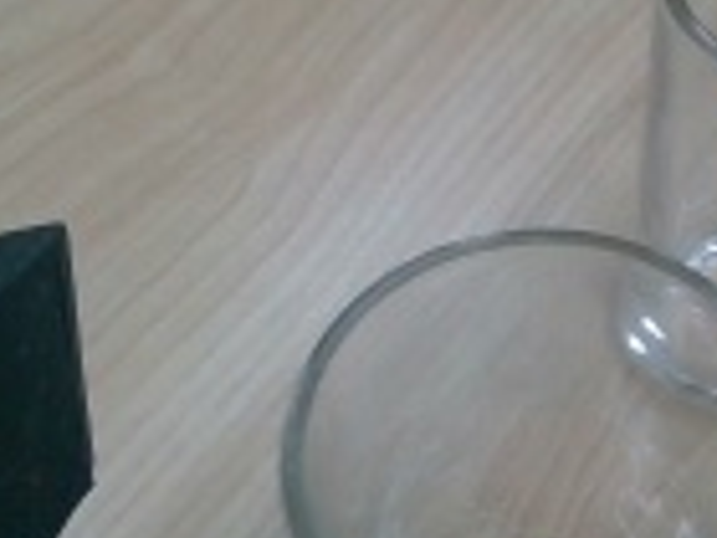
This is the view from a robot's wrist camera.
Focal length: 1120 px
I need to know: is pixel (335, 494) over 11 cm from the camera?
(A) No (B) Yes
=> B
I need to know: is pixel (658, 494) over 8.5 cm from the camera?
(A) Yes (B) No
=> A
I need to know: is pixel (263, 79) over 20 cm from the camera?
(A) No (B) Yes
=> B
I need to know: is pixel (161, 448) over 10 cm from the camera?
(A) No (B) Yes
=> B
